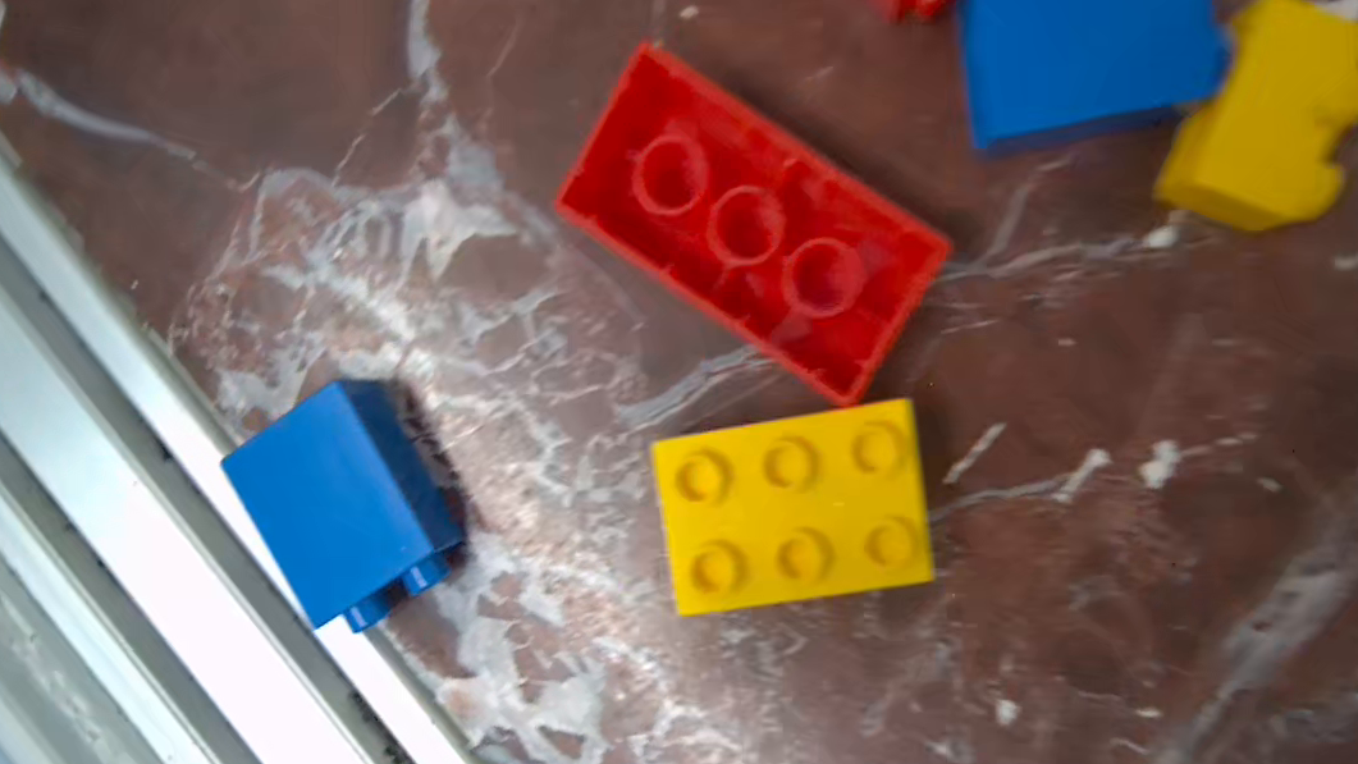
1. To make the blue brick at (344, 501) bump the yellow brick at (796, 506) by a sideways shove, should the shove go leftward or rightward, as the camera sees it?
rightward
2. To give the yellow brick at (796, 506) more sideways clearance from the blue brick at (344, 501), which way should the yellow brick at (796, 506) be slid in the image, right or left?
right
